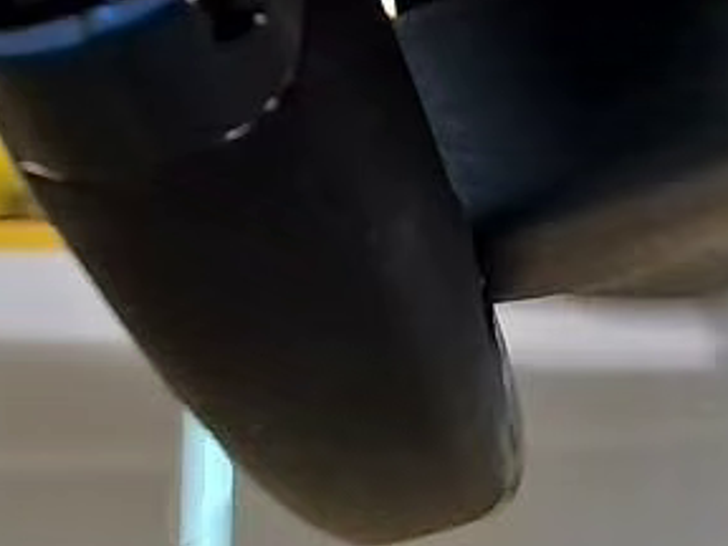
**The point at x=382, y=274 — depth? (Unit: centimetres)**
I'd say 7.5 centimetres.

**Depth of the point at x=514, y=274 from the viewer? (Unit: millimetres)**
I'd say 91 millimetres.

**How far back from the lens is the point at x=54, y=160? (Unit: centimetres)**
Roughly 6.5 centimetres from the viewpoint.

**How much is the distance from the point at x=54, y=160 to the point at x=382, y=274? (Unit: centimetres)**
approx 3.0 centimetres

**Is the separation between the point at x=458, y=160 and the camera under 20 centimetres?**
Yes

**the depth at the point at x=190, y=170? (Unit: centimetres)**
Approximately 6.4 centimetres.

